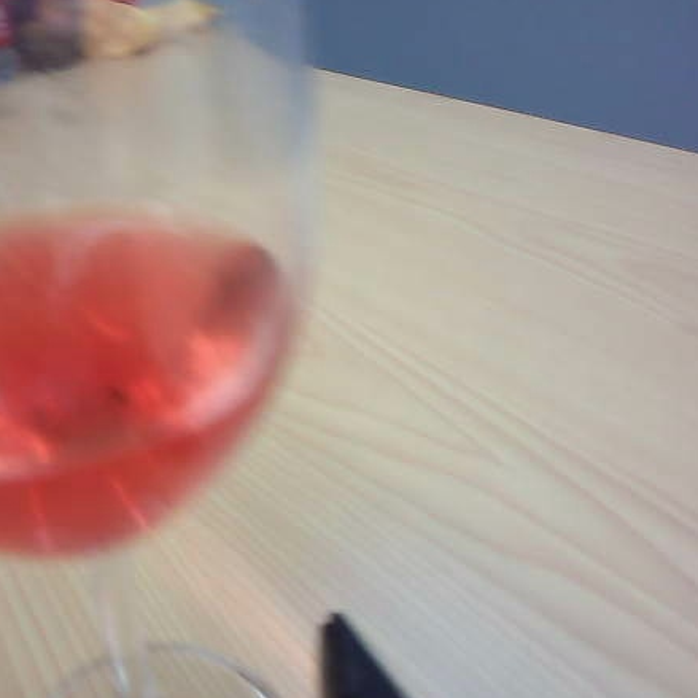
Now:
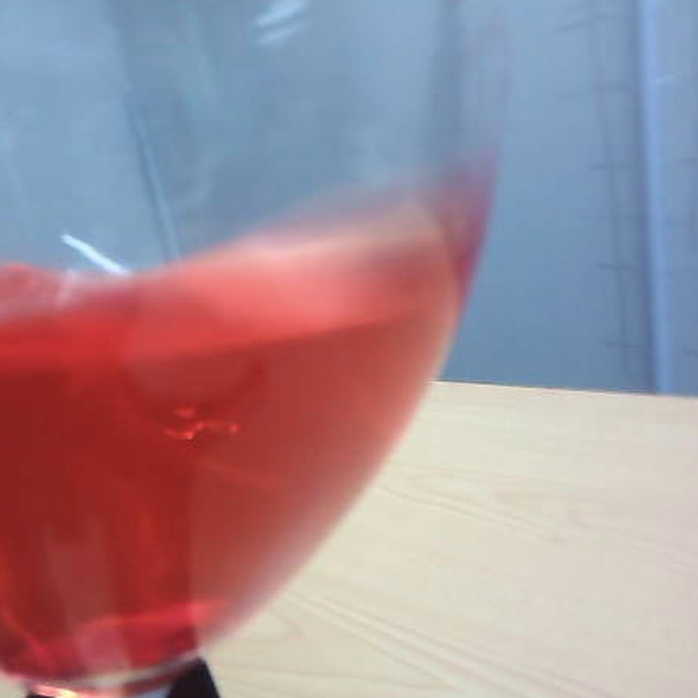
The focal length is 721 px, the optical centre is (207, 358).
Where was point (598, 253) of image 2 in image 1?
out of view
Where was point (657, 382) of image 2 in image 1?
out of view
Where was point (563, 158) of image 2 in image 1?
out of view
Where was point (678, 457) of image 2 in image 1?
out of view
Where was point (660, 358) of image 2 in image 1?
out of view
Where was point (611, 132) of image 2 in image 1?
out of view
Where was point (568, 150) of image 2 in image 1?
out of view
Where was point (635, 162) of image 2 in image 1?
out of view
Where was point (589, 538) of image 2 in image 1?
out of view
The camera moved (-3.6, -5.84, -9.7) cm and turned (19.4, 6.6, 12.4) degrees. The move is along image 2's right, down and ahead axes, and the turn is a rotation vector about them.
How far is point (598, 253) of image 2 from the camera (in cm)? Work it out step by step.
Match in image 1: out of view, so can't triangulate
Estimated depth ≈ 151.3 cm
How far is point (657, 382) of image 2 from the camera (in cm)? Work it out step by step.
Match in image 1: out of view, so can't triangulate
Estimated depth ≈ 152.8 cm
